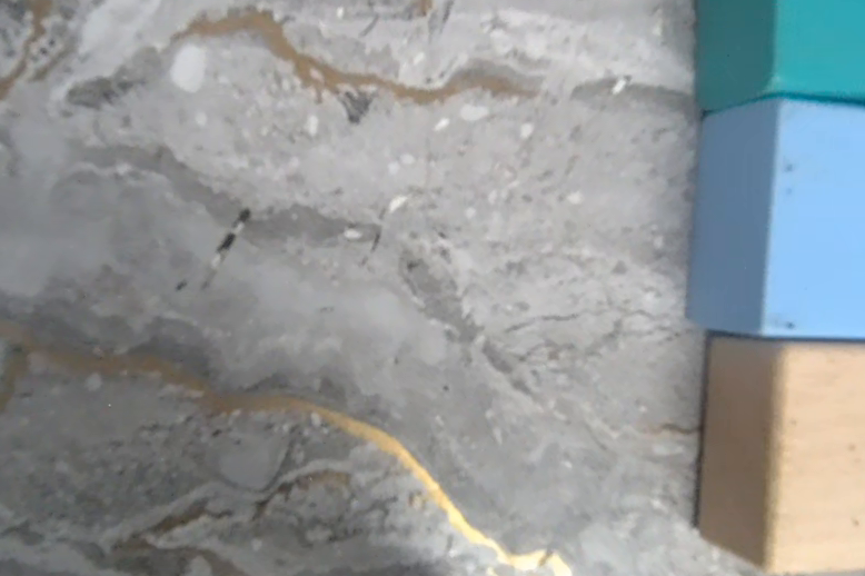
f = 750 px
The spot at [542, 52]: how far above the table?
0.0 cm.
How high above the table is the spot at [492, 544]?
0.0 cm.
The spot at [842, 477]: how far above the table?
1.5 cm.
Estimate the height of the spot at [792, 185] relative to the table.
1.5 cm.
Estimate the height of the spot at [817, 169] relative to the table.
1.5 cm.
